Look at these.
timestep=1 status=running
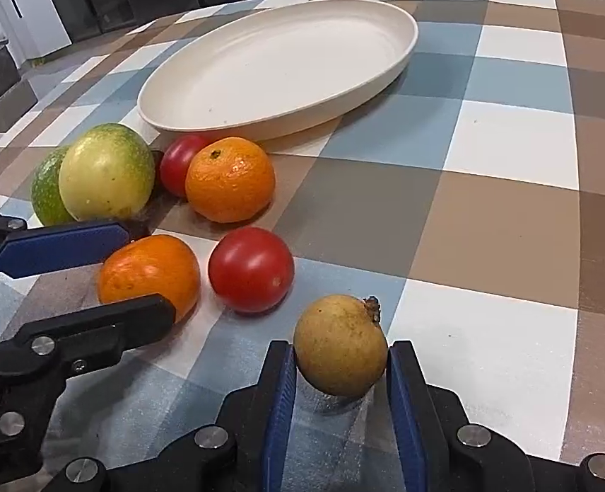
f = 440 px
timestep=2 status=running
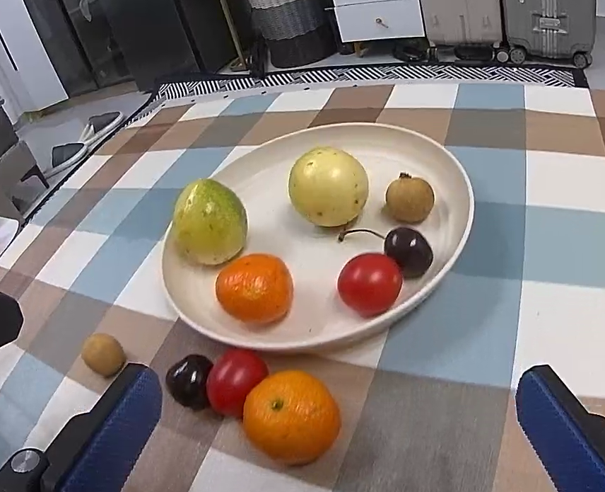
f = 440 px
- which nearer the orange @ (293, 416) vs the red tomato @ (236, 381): The orange.
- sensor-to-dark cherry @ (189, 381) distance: 21 centimeters.
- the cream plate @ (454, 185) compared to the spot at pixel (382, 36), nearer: The cream plate @ (454, 185).
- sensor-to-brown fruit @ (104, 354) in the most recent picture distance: 25 centimeters.
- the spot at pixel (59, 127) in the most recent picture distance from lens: 250 centimeters.
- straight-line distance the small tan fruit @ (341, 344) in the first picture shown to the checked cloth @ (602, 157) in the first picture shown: 18 centimeters.
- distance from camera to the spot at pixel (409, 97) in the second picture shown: 41 centimeters.
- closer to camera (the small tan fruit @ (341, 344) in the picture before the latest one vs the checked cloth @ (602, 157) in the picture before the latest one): The small tan fruit.
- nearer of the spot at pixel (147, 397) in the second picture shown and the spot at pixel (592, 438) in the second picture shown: The spot at pixel (592, 438) in the second picture shown.
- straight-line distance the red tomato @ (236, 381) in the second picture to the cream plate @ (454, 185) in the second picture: 18 centimeters.
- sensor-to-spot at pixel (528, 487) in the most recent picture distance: 15 centimeters.
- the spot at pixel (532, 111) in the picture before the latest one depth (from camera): 22 centimeters.
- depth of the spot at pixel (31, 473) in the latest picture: 6 centimeters.
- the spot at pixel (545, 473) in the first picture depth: 6 centimeters.
